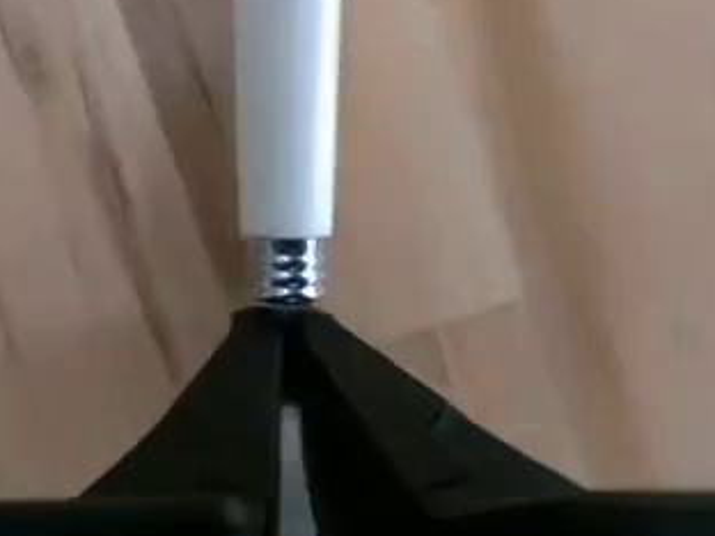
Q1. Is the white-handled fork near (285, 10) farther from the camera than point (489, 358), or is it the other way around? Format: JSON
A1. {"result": "point (489, 358)"}

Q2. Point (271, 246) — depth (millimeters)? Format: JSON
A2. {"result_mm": 103}

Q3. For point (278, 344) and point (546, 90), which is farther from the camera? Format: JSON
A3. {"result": "point (546, 90)"}

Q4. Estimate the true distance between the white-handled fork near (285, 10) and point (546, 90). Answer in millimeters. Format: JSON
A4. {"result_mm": 42}

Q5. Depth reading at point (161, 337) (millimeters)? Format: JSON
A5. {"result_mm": 114}

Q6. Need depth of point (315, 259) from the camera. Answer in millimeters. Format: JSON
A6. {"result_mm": 105}

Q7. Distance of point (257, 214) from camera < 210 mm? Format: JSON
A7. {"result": true}

